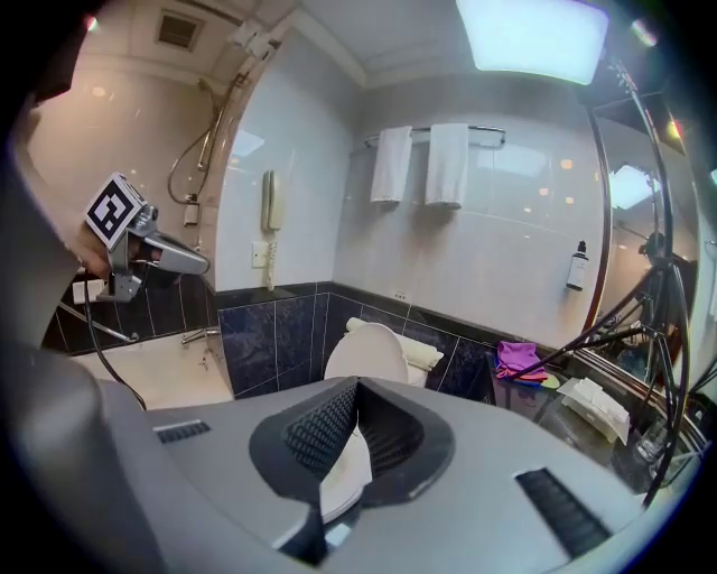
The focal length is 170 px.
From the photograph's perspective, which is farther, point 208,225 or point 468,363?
point 468,363

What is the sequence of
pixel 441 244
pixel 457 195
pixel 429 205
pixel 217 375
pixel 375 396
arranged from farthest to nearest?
pixel 217 375 → pixel 441 244 → pixel 429 205 → pixel 457 195 → pixel 375 396

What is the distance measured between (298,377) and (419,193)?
1131 mm

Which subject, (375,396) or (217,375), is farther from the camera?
(217,375)

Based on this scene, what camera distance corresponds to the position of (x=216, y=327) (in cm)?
52.5

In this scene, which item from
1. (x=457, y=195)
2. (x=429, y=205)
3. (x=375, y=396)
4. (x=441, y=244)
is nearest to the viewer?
(x=375, y=396)

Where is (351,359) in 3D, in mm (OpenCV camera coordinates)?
(-34, 261, 638)

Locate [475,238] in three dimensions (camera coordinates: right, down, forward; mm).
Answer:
(423, -200, 533)

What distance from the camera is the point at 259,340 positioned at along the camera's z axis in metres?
0.647

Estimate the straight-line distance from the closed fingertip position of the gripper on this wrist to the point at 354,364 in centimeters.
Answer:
57.0

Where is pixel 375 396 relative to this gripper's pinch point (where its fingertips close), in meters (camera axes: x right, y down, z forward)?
(0.016, 0.007, -0.017)

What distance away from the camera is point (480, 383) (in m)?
0.497

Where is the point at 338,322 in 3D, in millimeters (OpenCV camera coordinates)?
(-118, 167, 943)

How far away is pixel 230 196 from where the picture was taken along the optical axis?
1.362 ft

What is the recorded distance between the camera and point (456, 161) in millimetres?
448

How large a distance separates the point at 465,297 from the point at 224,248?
86.2 cm

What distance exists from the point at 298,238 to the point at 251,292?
0.296 m

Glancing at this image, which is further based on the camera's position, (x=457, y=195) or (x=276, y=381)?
(x=276, y=381)

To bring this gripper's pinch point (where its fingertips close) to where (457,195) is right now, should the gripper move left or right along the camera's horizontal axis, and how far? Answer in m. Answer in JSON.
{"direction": "right", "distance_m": 0.322}

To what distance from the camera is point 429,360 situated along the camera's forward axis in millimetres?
594

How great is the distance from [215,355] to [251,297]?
0.467 meters

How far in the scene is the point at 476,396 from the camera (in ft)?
1.567

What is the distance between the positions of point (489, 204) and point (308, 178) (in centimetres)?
72.3

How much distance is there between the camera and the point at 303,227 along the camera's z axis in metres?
0.688

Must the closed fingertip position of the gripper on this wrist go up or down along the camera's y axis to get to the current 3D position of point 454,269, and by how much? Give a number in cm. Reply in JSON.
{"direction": "up", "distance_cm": 14.1}

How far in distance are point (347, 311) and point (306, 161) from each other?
28.88 inches

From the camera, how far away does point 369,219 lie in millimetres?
762
